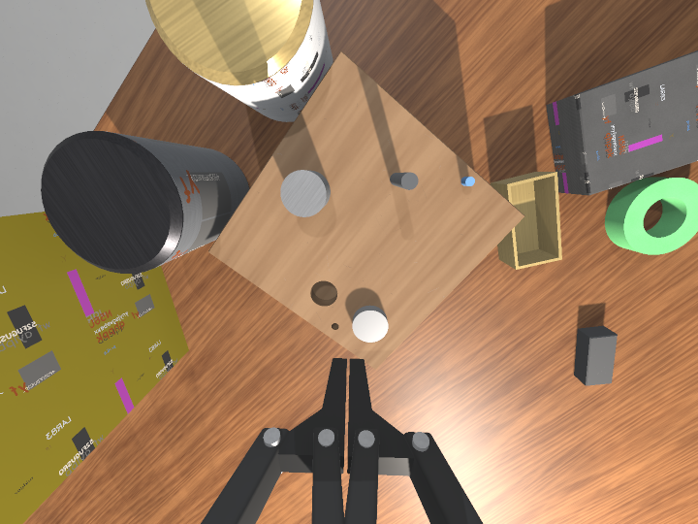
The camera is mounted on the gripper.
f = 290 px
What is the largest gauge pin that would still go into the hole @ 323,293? 19 millimetres
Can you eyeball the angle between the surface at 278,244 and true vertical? 90°
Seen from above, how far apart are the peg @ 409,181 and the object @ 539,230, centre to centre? 118 millimetres
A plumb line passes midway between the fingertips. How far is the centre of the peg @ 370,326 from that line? 30 millimetres
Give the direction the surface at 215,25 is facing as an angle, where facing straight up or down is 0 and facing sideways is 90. 0°
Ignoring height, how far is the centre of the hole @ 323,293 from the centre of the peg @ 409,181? 87 millimetres
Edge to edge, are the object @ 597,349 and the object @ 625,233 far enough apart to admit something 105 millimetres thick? no
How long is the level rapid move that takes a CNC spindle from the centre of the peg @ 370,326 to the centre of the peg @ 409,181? 96 millimetres
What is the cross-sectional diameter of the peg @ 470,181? 5 millimetres
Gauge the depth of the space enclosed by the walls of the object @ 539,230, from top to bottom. 27 millimetres
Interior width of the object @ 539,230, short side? 31 millimetres
